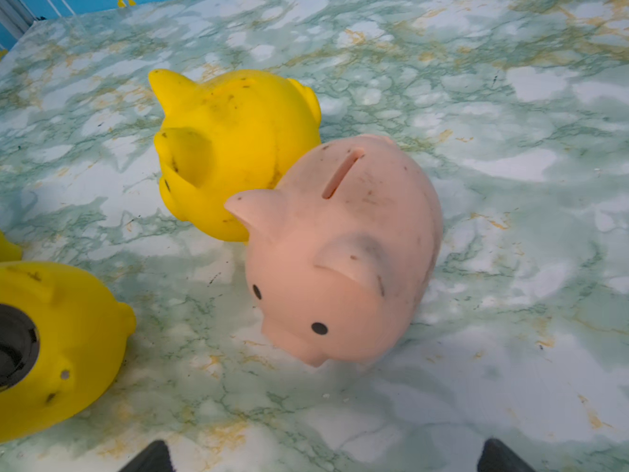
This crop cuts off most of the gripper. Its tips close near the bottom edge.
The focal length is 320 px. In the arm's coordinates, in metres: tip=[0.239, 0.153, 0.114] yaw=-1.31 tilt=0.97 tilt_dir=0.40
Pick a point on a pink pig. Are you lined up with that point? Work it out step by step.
Pink pig: pixel (344, 229)
Spot straight below the gripper: (353, 459)
Error right in the picture ≈ 0.011 m (as if seen from straight overhead; perspective puts the point's pixel left of the landing spot)
Error up in the picture ≈ 0.079 m
Picture right, in the arm's axes = (cos(yaw), sin(yaw)) = (cos(-1.31), sin(-1.31)) = (0.258, -0.966)
Picture up, in the arm's axes = (-sin(yaw), cos(yaw)) = (0.966, 0.258)
Move = error right × picture right + error up × picture up = 0.011 × (0.258, -0.966) + 0.079 × (0.966, 0.258) = (0.079, 0.010) m
Target = tip + move = (0.239, 0.153) + (0.079, 0.010) = (0.318, 0.163) m
Length of the move = √(0.079² + 0.010²) = 0.080 m
Lined up (within 0.02 m)? 0.080 ≥ 0.02, so no
